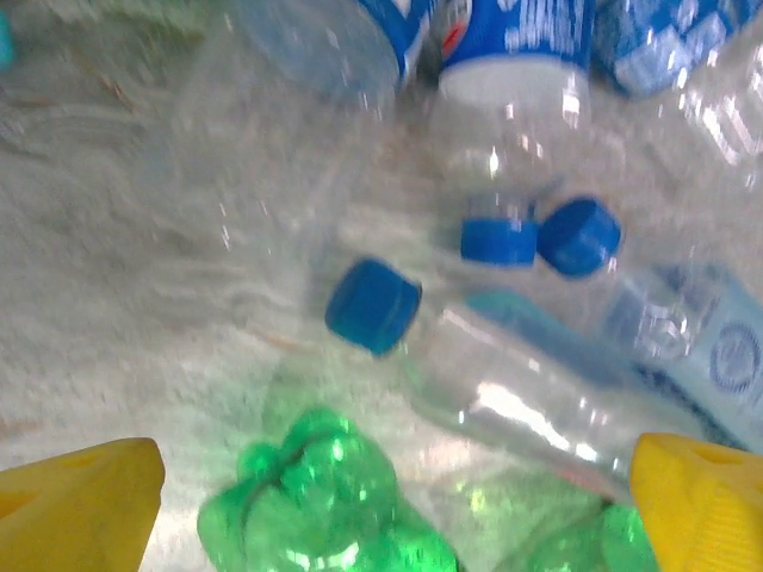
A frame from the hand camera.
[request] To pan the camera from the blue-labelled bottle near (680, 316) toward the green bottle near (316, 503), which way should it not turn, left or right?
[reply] Right
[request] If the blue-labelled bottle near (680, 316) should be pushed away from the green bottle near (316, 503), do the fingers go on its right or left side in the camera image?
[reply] Left
